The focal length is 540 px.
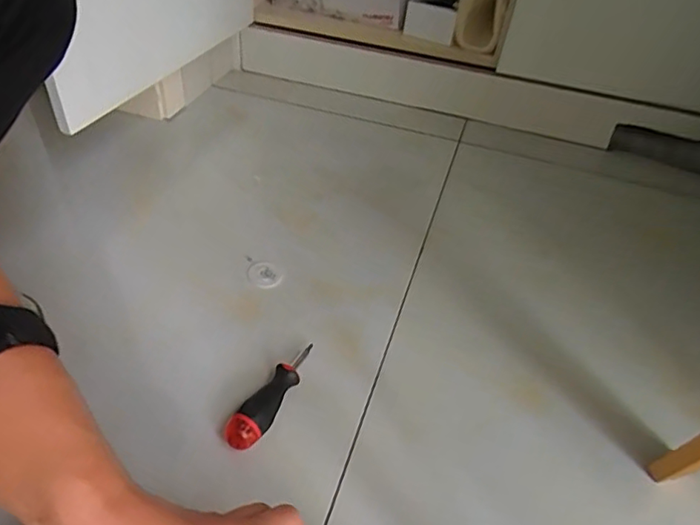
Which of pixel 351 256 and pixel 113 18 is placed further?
pixel 113 18

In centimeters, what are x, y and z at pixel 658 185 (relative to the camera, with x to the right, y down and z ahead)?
(55.6, -14.0, 101.4)

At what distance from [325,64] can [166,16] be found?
34.1cm

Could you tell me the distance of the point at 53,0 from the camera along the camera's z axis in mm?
430

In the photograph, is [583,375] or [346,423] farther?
[583,375]

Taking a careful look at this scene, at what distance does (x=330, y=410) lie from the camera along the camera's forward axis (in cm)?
58.4

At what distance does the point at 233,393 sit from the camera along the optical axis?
0.575 meters

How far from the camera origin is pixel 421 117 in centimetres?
111.2

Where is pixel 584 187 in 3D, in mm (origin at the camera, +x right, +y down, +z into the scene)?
(413, -132, 980)

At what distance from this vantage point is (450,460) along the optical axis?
560 mm

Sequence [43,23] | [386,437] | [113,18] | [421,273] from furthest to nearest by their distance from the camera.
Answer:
[113,18], [421,273], [386,437], [43,23]

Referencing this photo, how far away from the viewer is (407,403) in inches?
23.24

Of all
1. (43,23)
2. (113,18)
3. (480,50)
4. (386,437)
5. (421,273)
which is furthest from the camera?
(480,50)

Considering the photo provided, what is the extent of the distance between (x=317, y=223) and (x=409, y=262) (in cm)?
17.3

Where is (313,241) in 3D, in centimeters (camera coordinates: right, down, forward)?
(-5.7, -3.2, 81.7)

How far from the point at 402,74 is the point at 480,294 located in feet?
1.862

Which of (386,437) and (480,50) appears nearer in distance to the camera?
(386,437)

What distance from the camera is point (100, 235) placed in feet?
2.422

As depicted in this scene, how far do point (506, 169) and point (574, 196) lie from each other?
12.6 centimetres

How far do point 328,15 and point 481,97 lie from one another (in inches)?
14.81

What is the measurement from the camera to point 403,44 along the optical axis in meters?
1.082

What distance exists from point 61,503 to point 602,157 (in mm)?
1058

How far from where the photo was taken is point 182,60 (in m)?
0.991
